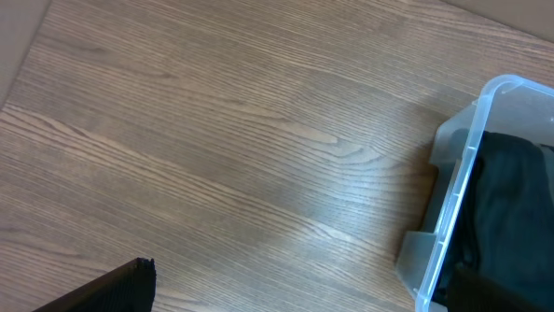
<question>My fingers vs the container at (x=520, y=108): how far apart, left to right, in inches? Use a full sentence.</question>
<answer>The left/right gap between the gripper fingers and the container at (x=520, y=108) measures 9.9in right.</answer>
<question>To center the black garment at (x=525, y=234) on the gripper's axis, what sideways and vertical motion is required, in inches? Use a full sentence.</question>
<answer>The alignment correction needed for the black garment at (x=525, y=234) in the tool frame is 9.5in right and 5.1in down.</answer>
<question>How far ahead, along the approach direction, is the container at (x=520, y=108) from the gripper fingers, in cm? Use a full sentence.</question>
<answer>The fingertips would draw level with the container at (x=520, y=108) after a forward move of 27.0cm.</answer>
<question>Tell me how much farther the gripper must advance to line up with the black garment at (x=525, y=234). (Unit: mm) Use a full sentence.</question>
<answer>The approach-axis offset between the TCP and the black garment at (x=525, y=234) is 187mm.</answer>
